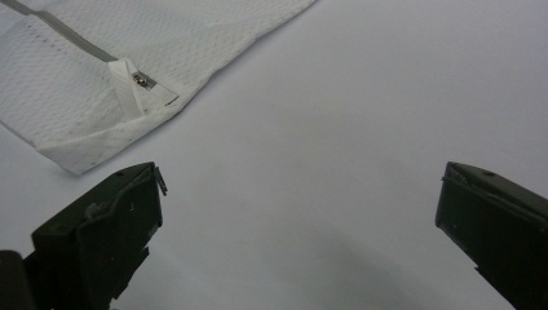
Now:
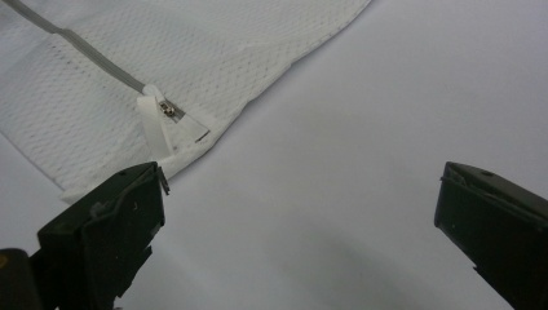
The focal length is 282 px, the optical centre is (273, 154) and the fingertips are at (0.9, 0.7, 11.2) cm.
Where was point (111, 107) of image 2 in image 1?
[87, 80]
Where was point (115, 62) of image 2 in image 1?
[91, 40]
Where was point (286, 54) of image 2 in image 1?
[251, 29]
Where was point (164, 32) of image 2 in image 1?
[138, 13]
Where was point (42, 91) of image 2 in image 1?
[19, 66]
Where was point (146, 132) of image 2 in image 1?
[119, 96]
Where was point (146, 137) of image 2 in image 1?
[119, 100]
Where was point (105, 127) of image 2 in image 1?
[81, 97]
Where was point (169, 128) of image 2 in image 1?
[141, 94]
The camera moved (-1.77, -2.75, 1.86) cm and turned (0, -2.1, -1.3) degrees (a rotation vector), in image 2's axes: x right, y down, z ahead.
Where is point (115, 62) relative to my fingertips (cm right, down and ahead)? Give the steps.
Match in image 1: (91, 40)
Lens distortion: small
Without the rotation = (91, 40) rotated by (0, 2.1, 1.3) degrees = (108, 39)
Shift in y = 39 - 62 = -23 px
Pixels from centre = 39 - 154 = -115 px
Depth = (focal length * move down - pixels from centre * move ahead) / shift = (282 * (-2.75) - (-115) * 1.86) / (-23) = (-775.5 - (-213.9)) / (-23) = -561.6 / (-23) = 24.4 cm
Right of the camera: about -13.8 cm
Down from the camera: about -8.1 cm
From the fingertips = (right, down, depth) - fingertips = (-13.8, -8.1, 24.4) - (0.9, 0.7, 11.2) = (-14.7, -8.8, 13.2) cm
Between the fingers? no
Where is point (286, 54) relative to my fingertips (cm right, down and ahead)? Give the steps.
Match in image 1: (251, 29)
Lens distortion: small
Without the rotation = (251, 29) rotated by (0, 2.1, 1.3) degrees = (264, 29)
Shift in y = 29 - 54 = -25 px
Pixels from centre = 29 - 154 = -125 px
Depth = (focal length * move down - pixels from centre * move ahead) / shift = (282 * (-2.75) - (-125) * 1.86) / (-25) = (-775.5 - (-232.5)) / (-25) = -543 / (-25) = 21.7 cm
Right of the camera = (x - centre x) * depth / focal length = (286 - 273) * 21.7 / 282 = 1.0 cm
Down from the camera = (y - centre y) * depth / focal length = (54 - 154) * 21.7 / 282 = -7.7 cm
From the fingertips = (right, down, depth) - fingertips = (1.0, -7.7, 21.7) - (0.9, 0.7, 11.2) = (0.1, -8.4, 10.5) cm
Between the fingers? no
